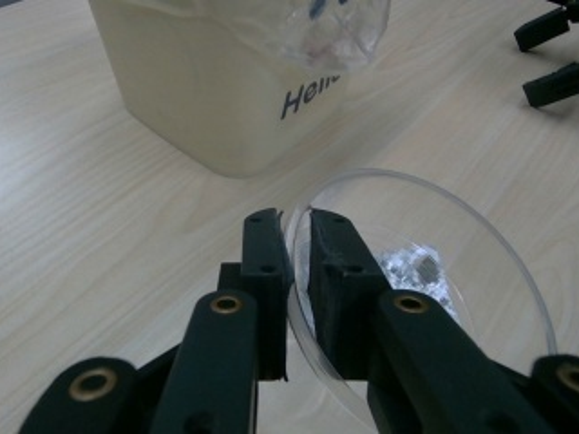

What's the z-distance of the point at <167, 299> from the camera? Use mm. 211 mm
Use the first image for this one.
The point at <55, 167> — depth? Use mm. 261 mm
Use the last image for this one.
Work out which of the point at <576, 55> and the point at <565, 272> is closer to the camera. the point at <565, 272>
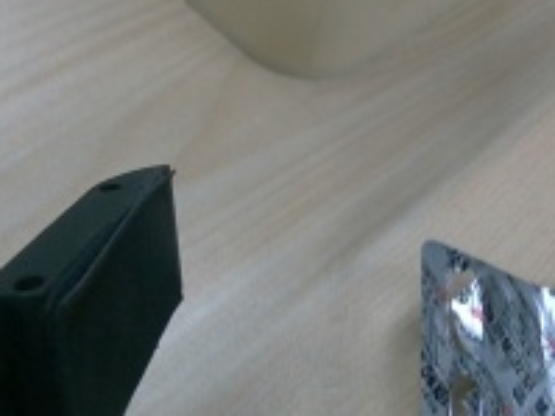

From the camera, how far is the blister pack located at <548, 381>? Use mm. 147 mm
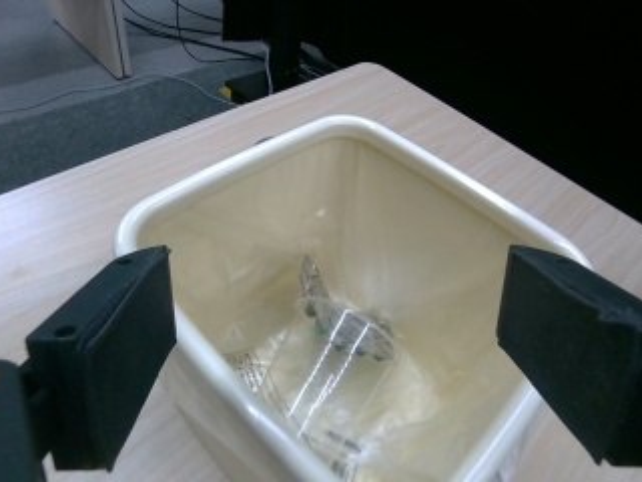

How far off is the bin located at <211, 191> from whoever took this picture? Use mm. 198 mm
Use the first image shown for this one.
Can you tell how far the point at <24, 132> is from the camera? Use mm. 279 mm
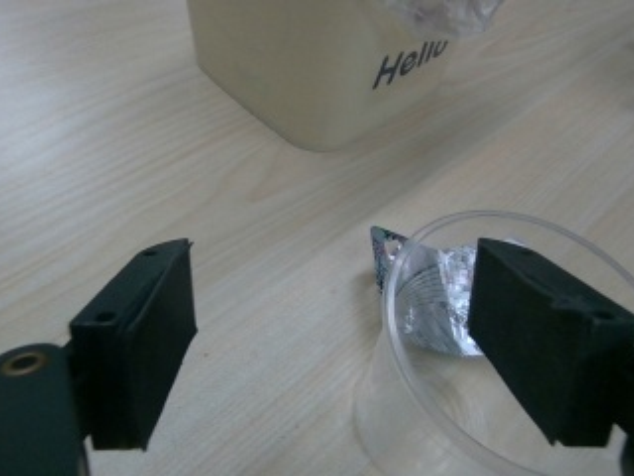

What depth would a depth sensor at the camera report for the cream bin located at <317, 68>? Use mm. 219 mm
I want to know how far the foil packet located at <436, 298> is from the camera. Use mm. 203 mm
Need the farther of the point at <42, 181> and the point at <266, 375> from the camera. the point at <42, 181>
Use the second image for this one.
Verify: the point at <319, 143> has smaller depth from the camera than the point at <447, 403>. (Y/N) N
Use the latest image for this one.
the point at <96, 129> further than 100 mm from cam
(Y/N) Y
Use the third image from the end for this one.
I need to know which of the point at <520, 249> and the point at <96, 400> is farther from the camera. the point at <520, 249>
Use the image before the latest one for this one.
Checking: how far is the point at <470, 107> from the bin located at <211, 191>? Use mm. 1107 mm
